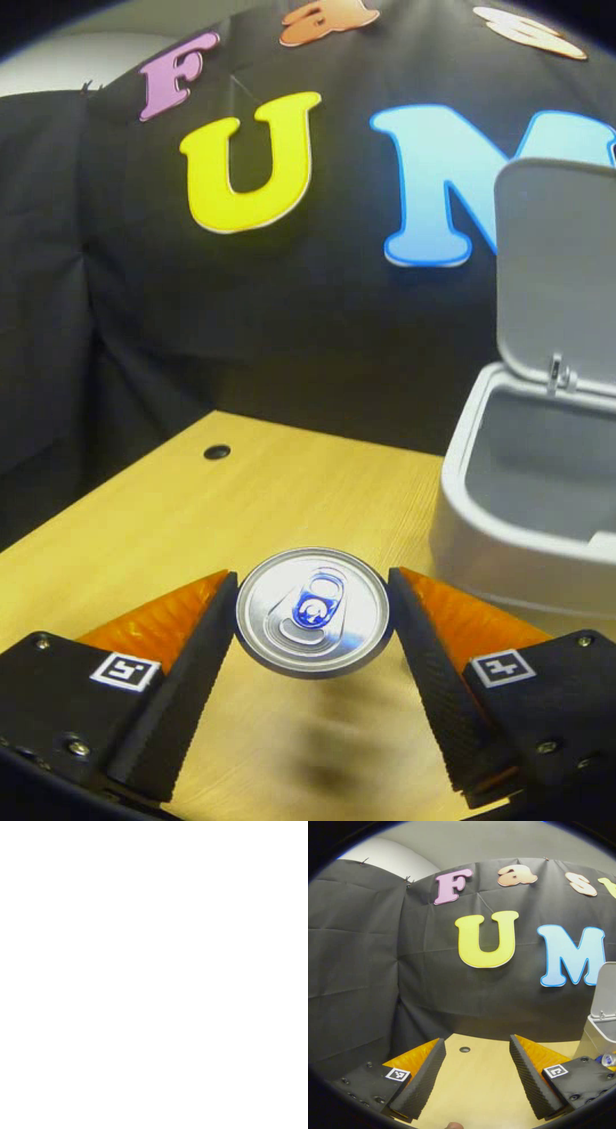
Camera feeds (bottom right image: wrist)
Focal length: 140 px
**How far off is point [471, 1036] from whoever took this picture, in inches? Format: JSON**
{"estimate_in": 29.6}

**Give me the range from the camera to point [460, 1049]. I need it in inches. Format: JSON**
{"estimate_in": 24.7}

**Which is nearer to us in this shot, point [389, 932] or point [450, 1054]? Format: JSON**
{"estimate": "point [450, 1054]"}

